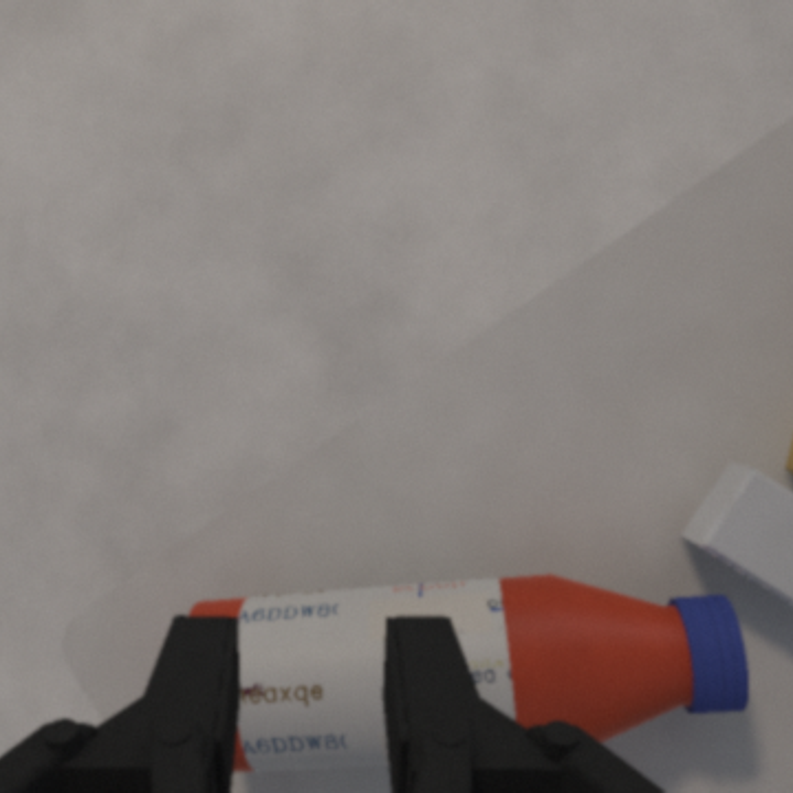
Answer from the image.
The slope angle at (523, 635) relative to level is 33°.
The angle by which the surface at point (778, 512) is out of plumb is 90°.
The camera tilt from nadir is 4°.
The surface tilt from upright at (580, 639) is 55°.
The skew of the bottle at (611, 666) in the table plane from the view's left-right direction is 6°.
